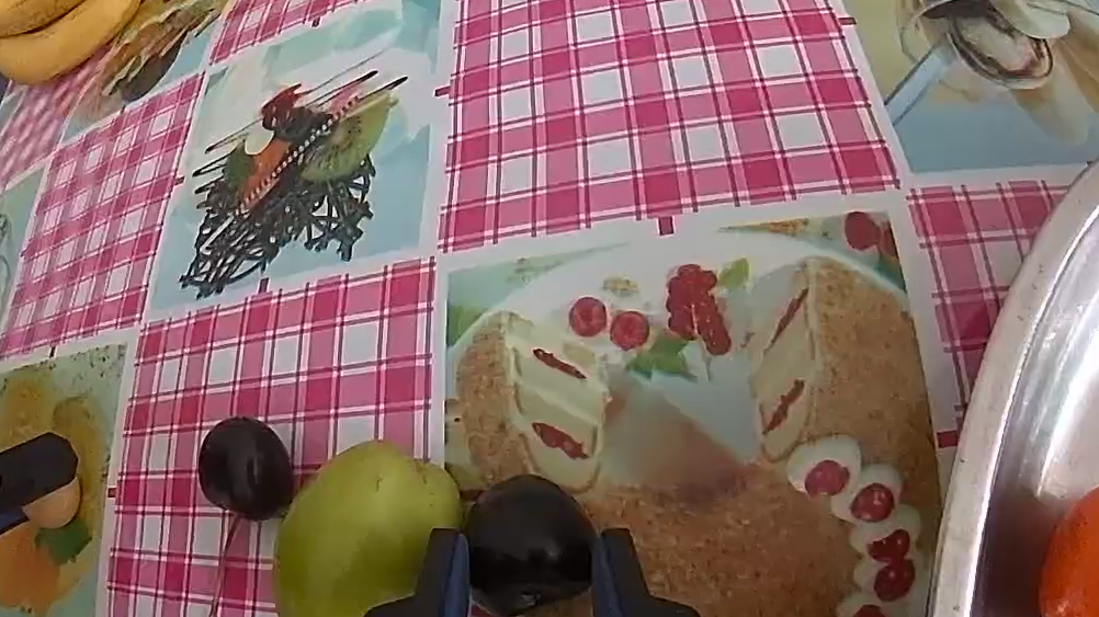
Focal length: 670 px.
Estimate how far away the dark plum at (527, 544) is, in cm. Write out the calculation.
Actual span ~ 2.6 cm
Edges: (506, 480), (548, 605)
Apparent span = sqrt((548 - 506)**2 + (605 - 480)**2) = 132 px
Distance from the camera = focal length * actual span / apparent span = 670 * 2.6 / 132 = 13.2 cm
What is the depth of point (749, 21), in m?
0.168
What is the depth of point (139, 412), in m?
0.200
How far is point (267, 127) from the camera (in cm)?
22.2
